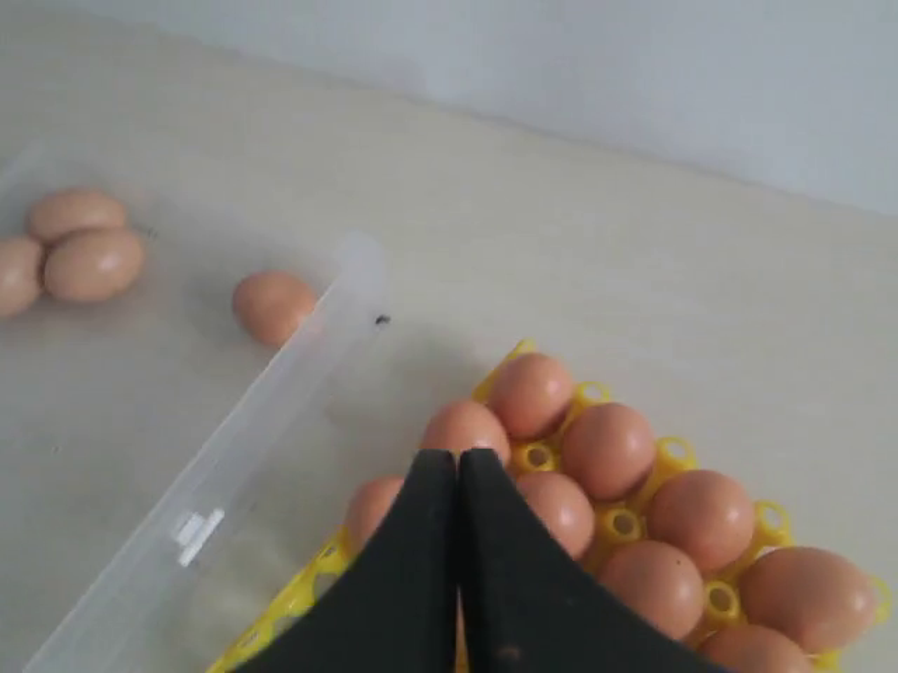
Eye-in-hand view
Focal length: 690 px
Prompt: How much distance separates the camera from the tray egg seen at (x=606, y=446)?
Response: about 309 millimetres

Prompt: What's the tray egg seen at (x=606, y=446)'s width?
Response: about 43 millimetres

